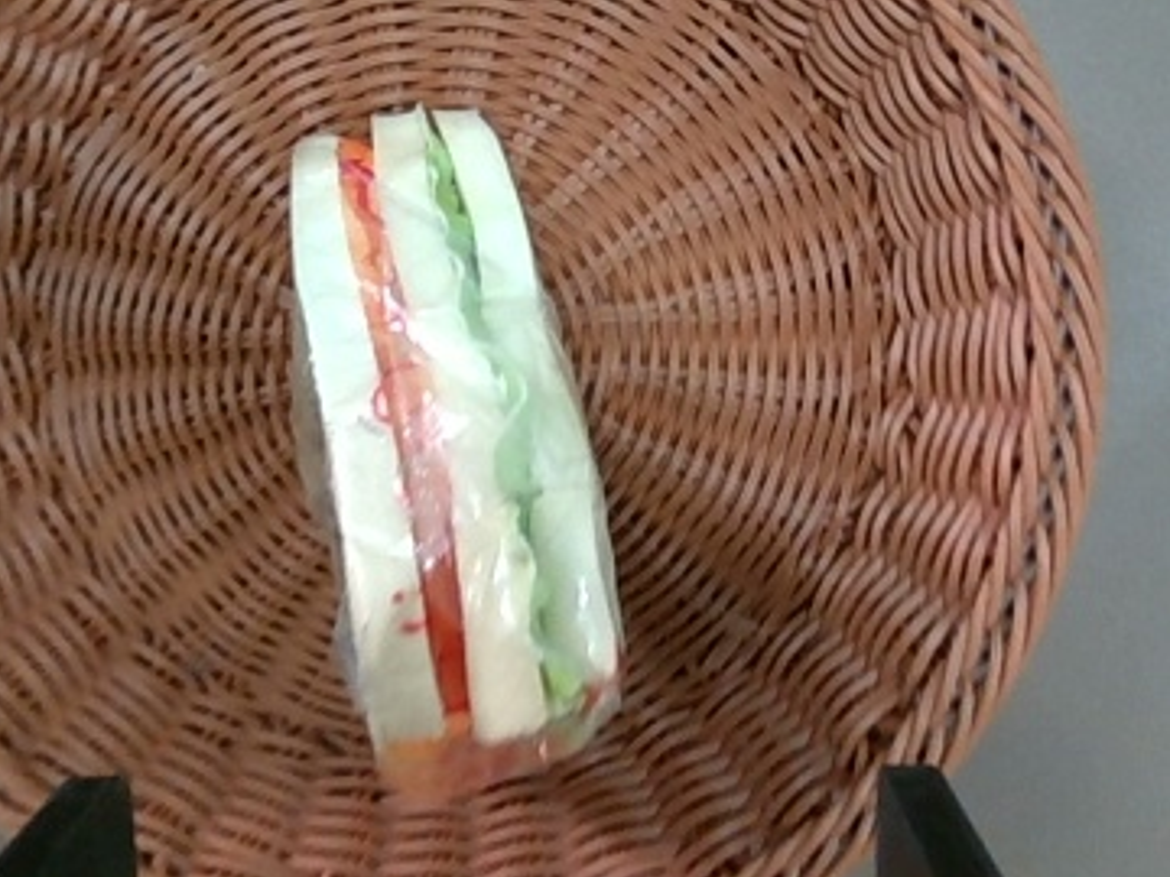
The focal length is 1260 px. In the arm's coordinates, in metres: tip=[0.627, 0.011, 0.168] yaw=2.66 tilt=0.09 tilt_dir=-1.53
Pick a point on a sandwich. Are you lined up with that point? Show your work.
Sandwich: at (456, 456)
Where the gripper would land: (535, 594)
Offset right in the image ≈ -0.015 m
Offset up in the image ≈ 0.022 m
Image right, in the arm's axes = (cos(yaw), sin(yaw)) = (cos(2.66), sin(2.66)) = (-0.886, 0.463)
Image up, in the arm's axes = (-sin(yaw), cos(yaw)) = (-0.463, -0.886)
Move = offset right · image right + offset up · image up = -0.015 · (-0.886, 0.463) + 0.022 · (-0.463, -0.886) = (0.003, -0.026) m
New position = tip + move = (0.627, 0.011) + (0.003, -0.026) = (0.630, -0.015) m
Length of the move = √(0.003² + (-0.026)²) = 0.026 m
Lined up (within 0.02 m)? 0.026 ≥ 0.02, so no
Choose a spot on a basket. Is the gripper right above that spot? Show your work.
Basket: at (843, 17)
Where the gripper would land: (535, 594)
Offset right in the image ≈ 0.066 m
Offset up in the image ≈ 0.110 m
Image right, in the arm's axes = (cos(yaw), sin(yaw)) = (cos(2.66), sin(2.66)) = (-0.886, 0.463)
Image up, in the arm's axes = (-sin(yaw), cos(yaw)) = (-0.463, -0.886)
Move = offset right · image right + offset up · image up = 0.066 · (-0.886, 0.463) + 0.110 · (-0.463, -0.886) = (-0.109, -0.067) m
New position = tip + move = (0.627, 0.011) + (-0.109, -0.067) = (0.518, -0.056) m
Length of the move = √((-0.109)² + (-0.067)²) = 0.128 m
Lined up (within 0.02 m)? 0.128 ≥ 0.02, so no
